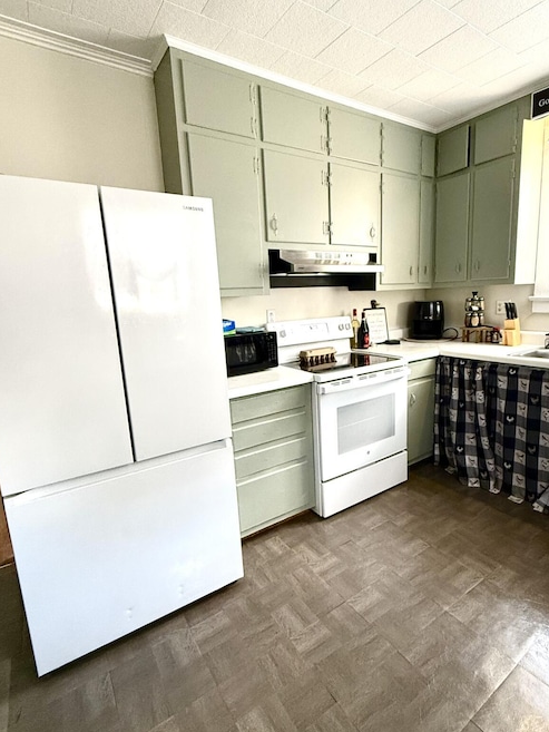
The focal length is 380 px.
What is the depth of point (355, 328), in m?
3.068
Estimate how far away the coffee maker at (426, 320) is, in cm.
329.5
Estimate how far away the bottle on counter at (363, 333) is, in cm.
302.9
